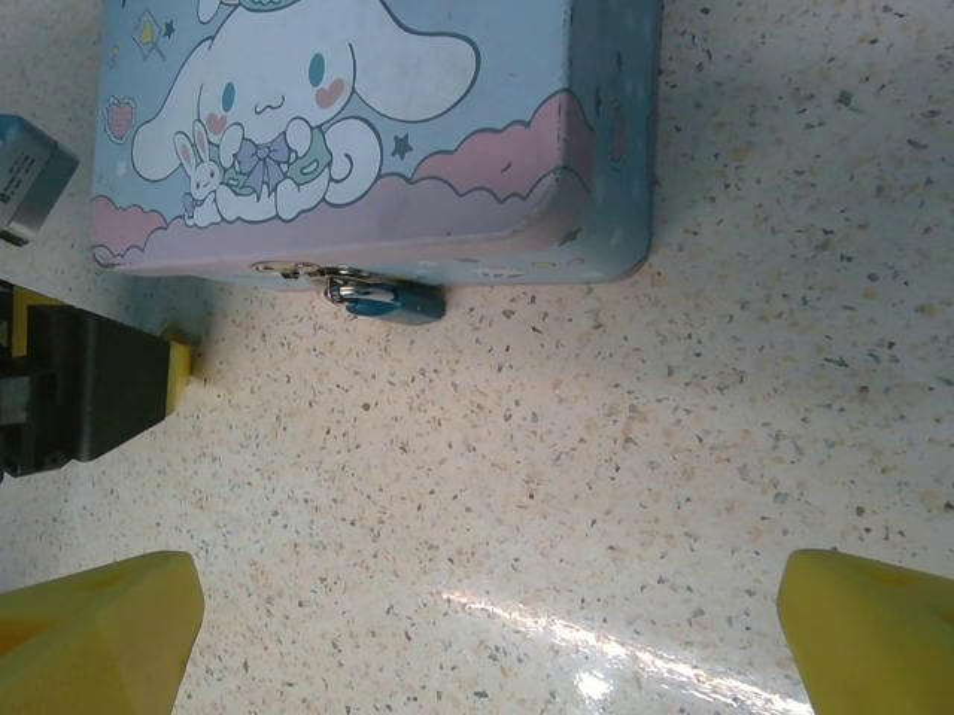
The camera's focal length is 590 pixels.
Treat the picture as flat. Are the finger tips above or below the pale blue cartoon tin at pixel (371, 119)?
In the picture, the finger tips are below the pale blue cartoon tin at pixel (371, 119).
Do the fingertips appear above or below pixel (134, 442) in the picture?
The fingertips appear below pixel (134, 442) in the picture.
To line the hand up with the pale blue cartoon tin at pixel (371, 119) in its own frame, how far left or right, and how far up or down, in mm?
To center the pale blue cartoon tin at pixel (371, 119) on the tool axis, the gripper moves 26 mm left and 63 mm up.
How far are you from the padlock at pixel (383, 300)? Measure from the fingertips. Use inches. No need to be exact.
Measured at the fingertips, my distance to the padlock at pixel (383, 300) is 4 in.
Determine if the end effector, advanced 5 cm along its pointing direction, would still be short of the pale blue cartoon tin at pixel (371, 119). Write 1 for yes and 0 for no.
1
